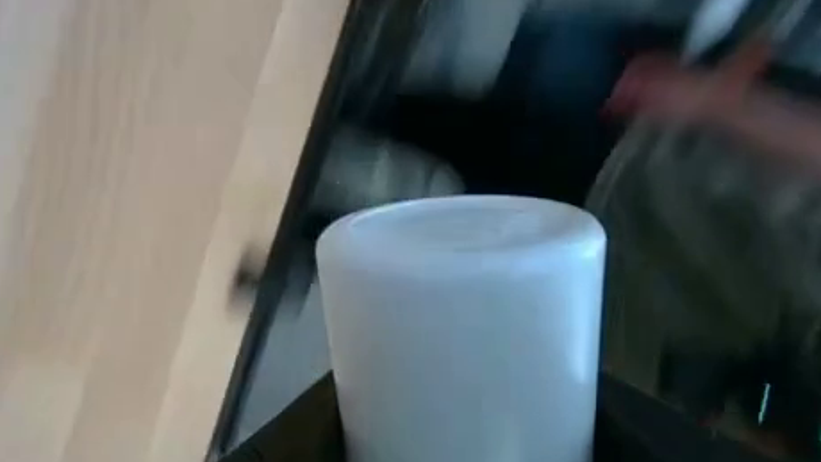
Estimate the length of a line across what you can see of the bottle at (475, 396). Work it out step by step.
Physical span: about 3.6 cm
Edge pixels: (338, 396), (595, 396)
Span in the image = 595 - 338 = 257 px
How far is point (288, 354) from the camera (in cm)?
37.4
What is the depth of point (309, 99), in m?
0.314
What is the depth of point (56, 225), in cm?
23.2
